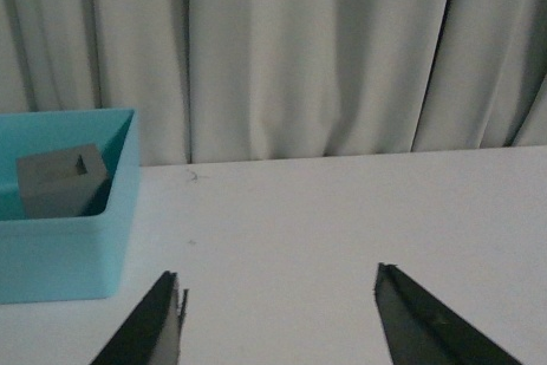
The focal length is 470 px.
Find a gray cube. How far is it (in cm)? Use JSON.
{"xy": [62, 182], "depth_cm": 47.9}
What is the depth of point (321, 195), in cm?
59.9
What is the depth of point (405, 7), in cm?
55.3
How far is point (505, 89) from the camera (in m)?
0.645
